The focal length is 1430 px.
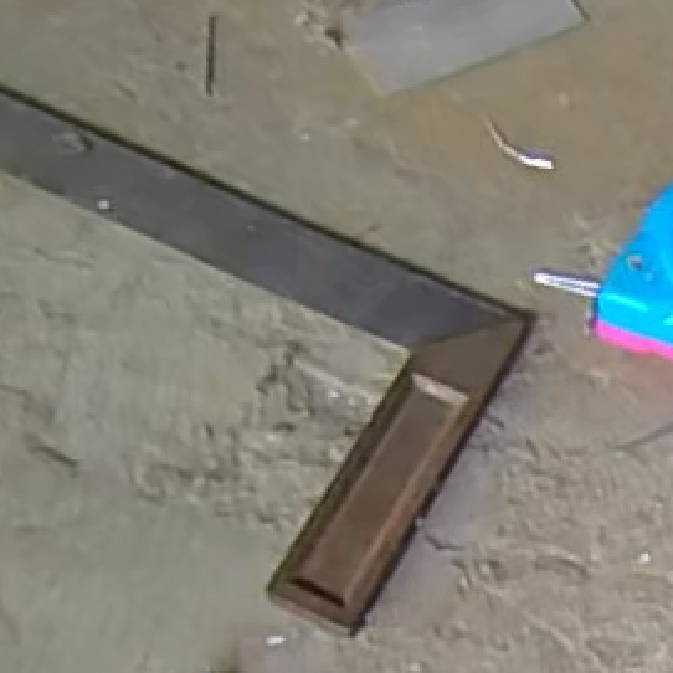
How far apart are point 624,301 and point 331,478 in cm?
10.0

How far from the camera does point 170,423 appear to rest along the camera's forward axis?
433mm

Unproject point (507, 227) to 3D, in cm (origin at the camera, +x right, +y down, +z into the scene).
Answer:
(5.5, -3.5, 46.2)

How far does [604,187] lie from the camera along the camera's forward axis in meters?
0.47

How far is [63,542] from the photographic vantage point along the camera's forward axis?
16.25 inches

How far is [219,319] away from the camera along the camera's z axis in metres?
0.45

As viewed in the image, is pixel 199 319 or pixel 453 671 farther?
pixel 199 319

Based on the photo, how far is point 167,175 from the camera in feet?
1.57

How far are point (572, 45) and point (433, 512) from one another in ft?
0.61

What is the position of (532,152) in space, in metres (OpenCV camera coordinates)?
(0.065, -0.061, 0.476)

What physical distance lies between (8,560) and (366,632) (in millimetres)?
102

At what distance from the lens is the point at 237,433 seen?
1.408 ft

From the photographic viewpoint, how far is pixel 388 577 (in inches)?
15.74

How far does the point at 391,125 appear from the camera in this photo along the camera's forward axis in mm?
486

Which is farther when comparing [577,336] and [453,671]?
[577,336]

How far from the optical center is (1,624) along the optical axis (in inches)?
15.75

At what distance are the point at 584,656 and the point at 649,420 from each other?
77 mm

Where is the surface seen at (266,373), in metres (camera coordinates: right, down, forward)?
(-0.021, 0.011, 0.440)

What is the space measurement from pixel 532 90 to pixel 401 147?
5.2 cm

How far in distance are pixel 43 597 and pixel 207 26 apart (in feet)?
0.70
